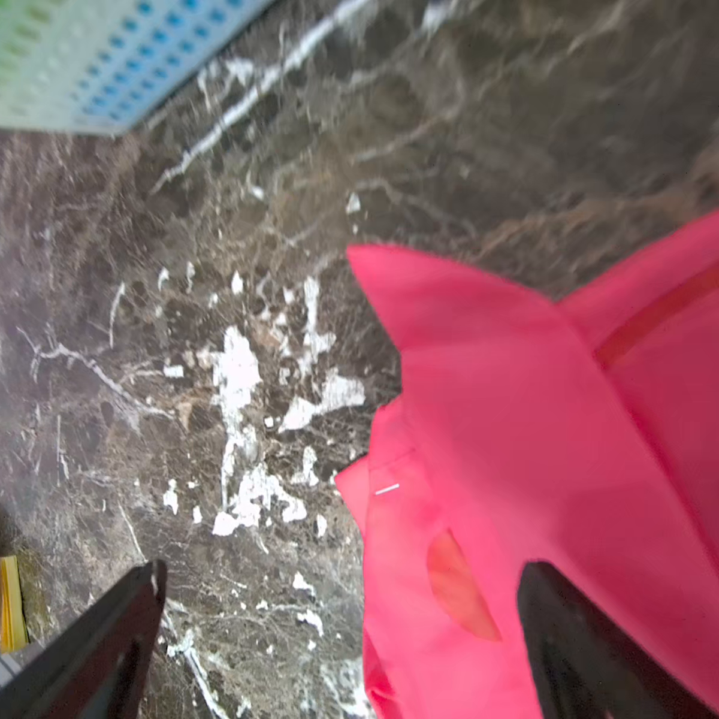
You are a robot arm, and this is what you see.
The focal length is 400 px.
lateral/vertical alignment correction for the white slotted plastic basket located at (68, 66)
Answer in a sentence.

To face the white slotted plastic basket head-on, the hand should translate 0.110 m to the left and 0.115 m up.

